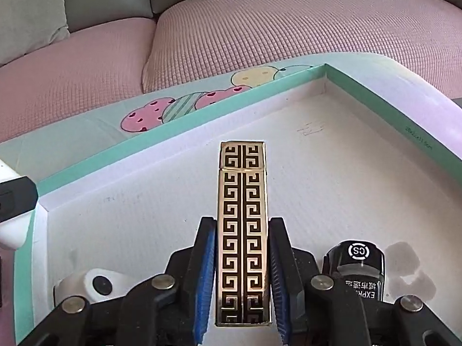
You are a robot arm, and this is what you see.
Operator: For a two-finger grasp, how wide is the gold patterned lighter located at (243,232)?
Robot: approx. 0.019 meters
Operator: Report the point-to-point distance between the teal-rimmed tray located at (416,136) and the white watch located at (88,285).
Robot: approx. 0.218 meters
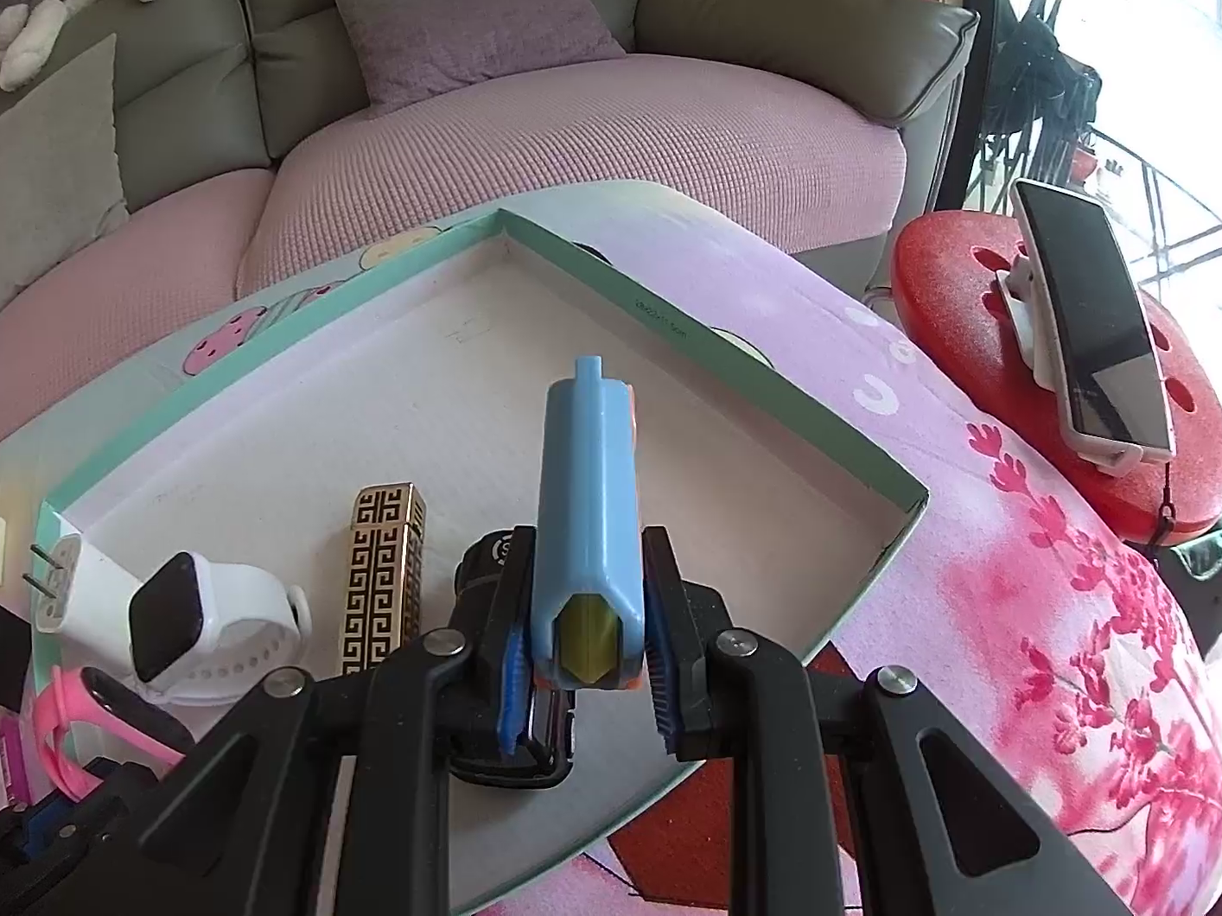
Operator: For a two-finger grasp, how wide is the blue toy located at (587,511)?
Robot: approx. 0.019 meters
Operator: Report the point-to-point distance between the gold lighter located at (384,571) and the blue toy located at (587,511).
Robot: approx. 0.082 meters
